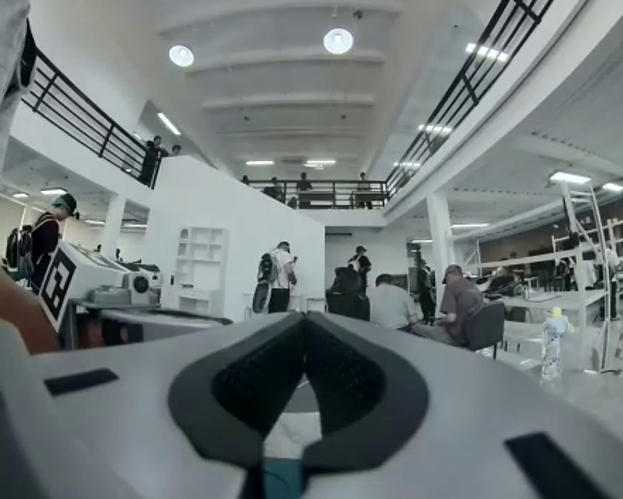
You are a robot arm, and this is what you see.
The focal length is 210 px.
Depth of the surface at (393, 96) from the viewer, in feet? Just the number.
13.2

Depth of the surface at (206, 215) from the viewer, in feet? Just the number.
12.8

Depth of the surface at (342, 250) from the viewer, in feet? Just the number.
20.0

Depth of the surface at (408, 194) from the viewer, in feet? Just the number.
12.3

Depth of the surface at (304, 144) from the viewer, in feet? Just the number.
23.9

Depth of the surface at (206, 308) from the viewer, in feet? Just the number.
12.0

Work out how far the surface at (304, 144) is from the surface at (408, 194). Give it in feet. Just the number.
16.5

How far does the surface at (314, 249) lie from the point of view of this shot, in feet? Just the number.
13.0

